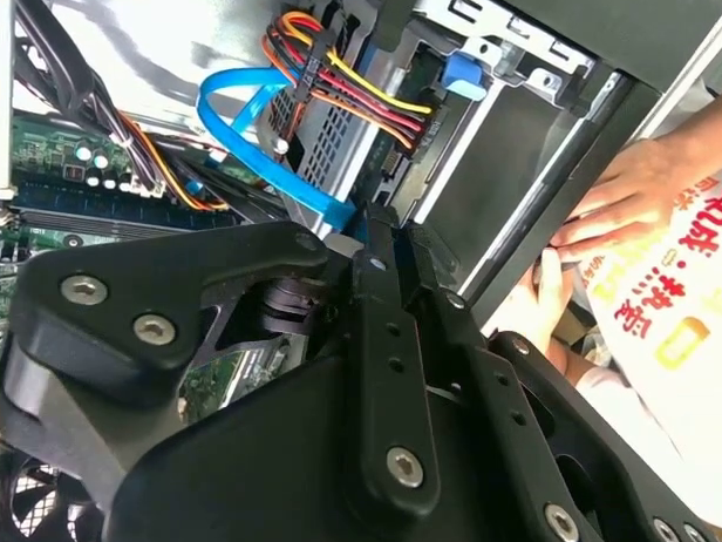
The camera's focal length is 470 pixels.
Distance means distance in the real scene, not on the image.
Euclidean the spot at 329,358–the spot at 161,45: 25.5 cm.
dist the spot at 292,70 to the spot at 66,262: 11.7 cm.
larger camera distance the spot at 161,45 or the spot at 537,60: The spot at 161,45.
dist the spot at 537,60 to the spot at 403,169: 6.5 cm.
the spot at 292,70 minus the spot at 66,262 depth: 9.2 cm.
